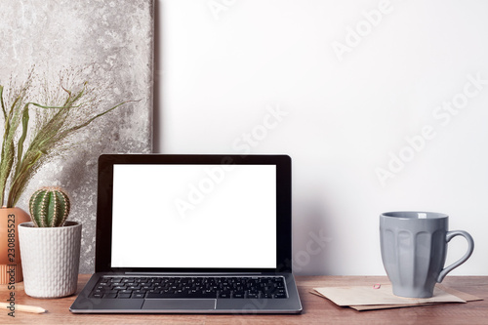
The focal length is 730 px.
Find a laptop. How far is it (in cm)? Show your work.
Position in the image: (192, 236)
Endpoints: (97, 242), (290, 228)
Size in the image = √((290 − 97)² + (242 − 228)²) = 194 px
Real size ≈ 28.8 cm
Distance = focal length × real size / size in the image = 730 × 28.8 / 194 = 108.4 cm
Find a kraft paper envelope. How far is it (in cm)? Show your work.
Position in the image: (381, 296)
Endpoints: (314, 292), (465, 302)
Size in the image = √((465 − 314)² + (302 − 292)²) = 151 px
Real size ≈ 20.9 cm
Distance = focal length × real size / size in the image = 730 × 20.9 / 151 = 101.0 cm
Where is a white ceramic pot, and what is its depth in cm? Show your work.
Position in the image: (50, 259)
Endpoints: (50, 297), (51, 227)
Size in the image = √((51 − 50)² + (297 − 227)²) = 70 px
Real size ≈ 9.6 cm
Distance = focal length × real size / size in the image = 730 × 9.6 / 70 = 100.1 cm
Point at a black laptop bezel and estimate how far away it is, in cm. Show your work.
Position in the image: (200, 160)
Endpoints: (97, 209), (290, 203)
Size in the image = √((290 − 97)² + (209 − 203)²) = 193 px
Real size ≈ 28.9 cm
Distance = focal length × real size / size in the image = 730 × 28.9 / 193 = 109.3 cm
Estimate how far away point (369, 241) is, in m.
1.19
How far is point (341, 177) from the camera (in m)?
1.19
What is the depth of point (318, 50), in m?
1.18
